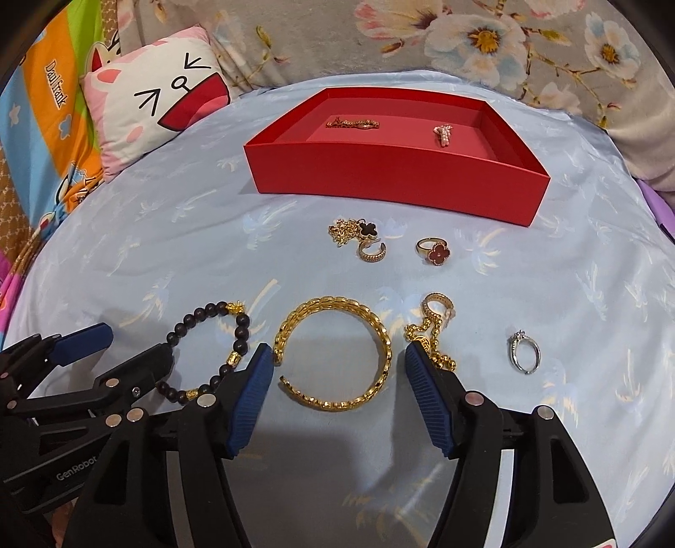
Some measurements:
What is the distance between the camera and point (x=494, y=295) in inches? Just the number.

5.4

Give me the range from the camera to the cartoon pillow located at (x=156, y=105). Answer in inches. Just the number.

13.8

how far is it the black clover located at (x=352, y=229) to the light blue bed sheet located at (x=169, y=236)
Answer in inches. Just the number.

6.5

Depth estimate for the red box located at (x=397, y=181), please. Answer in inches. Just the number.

7.1

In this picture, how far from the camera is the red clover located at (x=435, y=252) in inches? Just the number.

6.1

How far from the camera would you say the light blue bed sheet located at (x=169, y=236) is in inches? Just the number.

7.9

